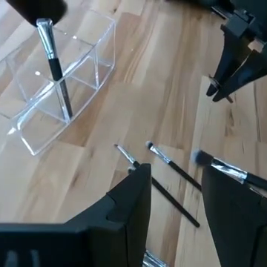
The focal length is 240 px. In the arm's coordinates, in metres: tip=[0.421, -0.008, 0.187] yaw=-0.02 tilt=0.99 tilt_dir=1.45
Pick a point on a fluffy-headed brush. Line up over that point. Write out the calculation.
Fluffy-headed brush: pixel (53, 55)
Spot straight below the gripper: (144, 252)
Gap right in the image ≈ -0.124 m
Gap up in the image ≈ 0.195 m
Image right, in the arm's axes = (cos(yaw), sin(yaw)) = (cos(-0.02), sin(-0.02)) = (1.000, -0.020)
Image up, in the arm's axes = (-sin(yaw), cos(yaw)) = (0.020, 1.000)
Move = gap right × image right + gap up × image up = -0.124 × (1.000, -0.020) + 0.195 × (0.020, 1.000) = (-0.120, 0.197) m
Goal = tip + move = (0.421, -0.008) + (-0.120, 0.197) = (0.301, 0.189) m
Length of the move = √((-0.120)² + 0.197²) = 0.231 m
Lined up already (within 0.02 m)? 0.231 ≥ 0.02, so no
